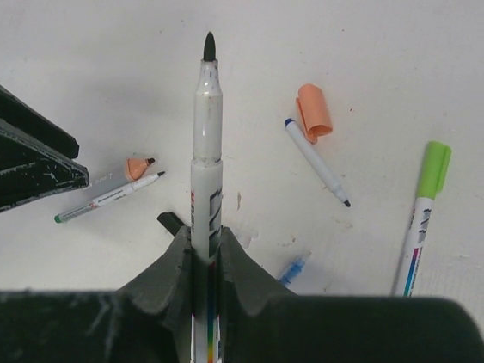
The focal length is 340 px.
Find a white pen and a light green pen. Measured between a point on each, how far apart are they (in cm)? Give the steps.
White pen: pixel (322, 170), depth ≈ 25.9 cm
Light green pen: pixel (437, 154), depth ≈ 22.8 cm
Gap across the image ≈ 7.0 cm
Depth gap = 25.9 − 22.8 = 3.1 cm
Distance = √(gap across the image² + depth gap²) = √(7.0² + 3.1²) = 7.7 cm
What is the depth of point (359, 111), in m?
0.266
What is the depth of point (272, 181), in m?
0.280
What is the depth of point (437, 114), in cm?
24.4
